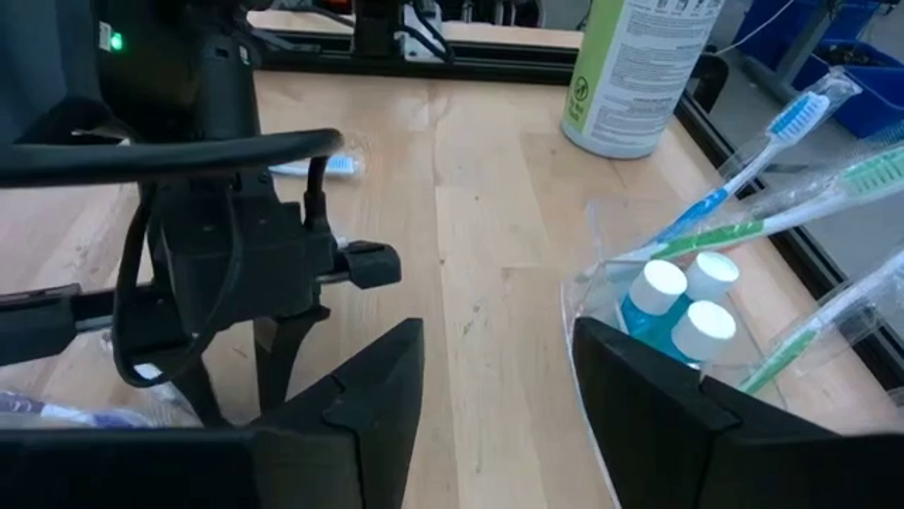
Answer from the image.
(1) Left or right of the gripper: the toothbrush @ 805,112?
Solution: Right for the toothbrush @ 805,112.
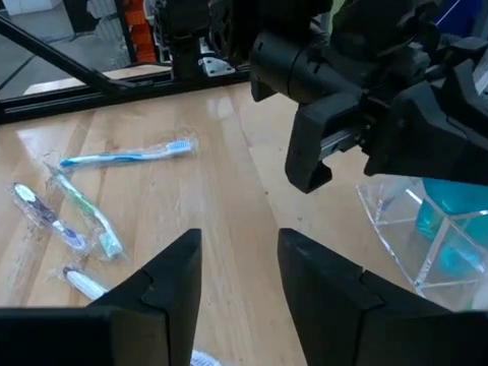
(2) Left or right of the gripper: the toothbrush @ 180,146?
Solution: Left for the toothbrush @ 180,146.
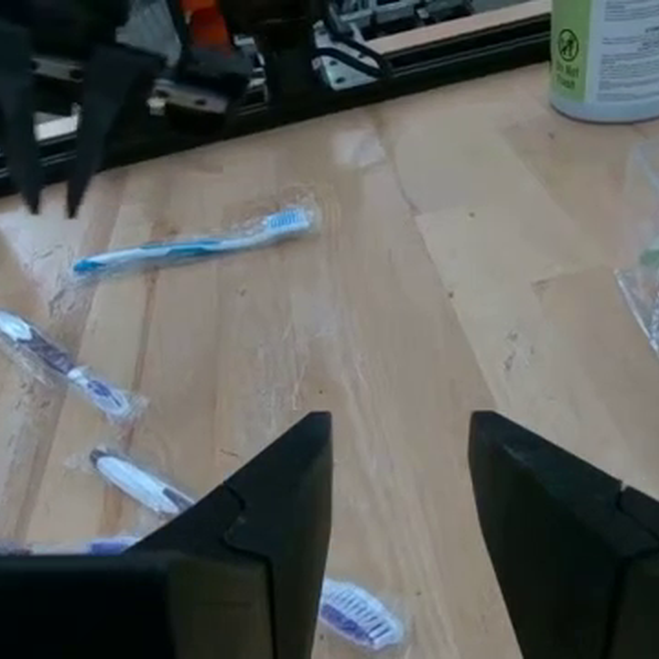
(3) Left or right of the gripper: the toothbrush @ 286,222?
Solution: Left for the toothbrush @ 286,222.
